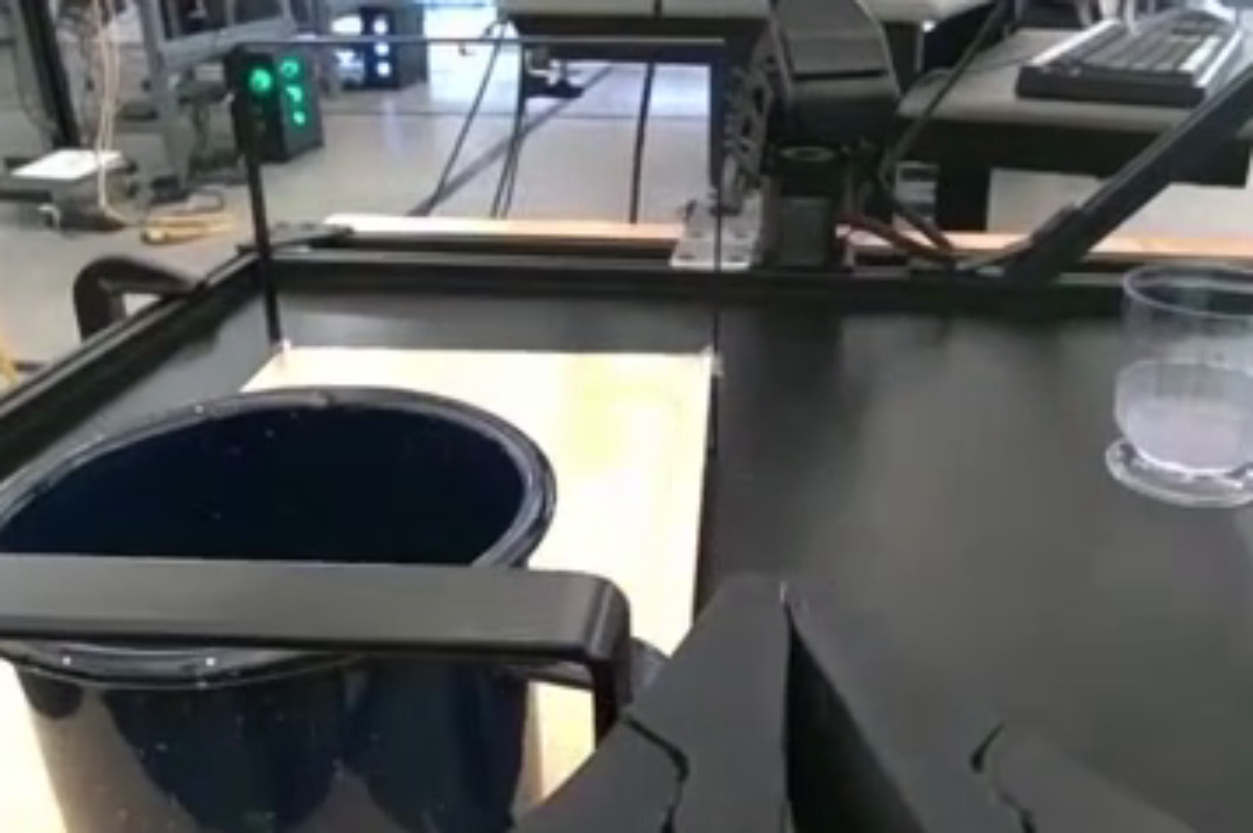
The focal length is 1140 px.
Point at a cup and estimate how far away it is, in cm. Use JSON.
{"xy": [1240, 372], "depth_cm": 47.2}
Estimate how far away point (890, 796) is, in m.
0.067
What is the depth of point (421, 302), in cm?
72.5
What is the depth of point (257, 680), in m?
0.175
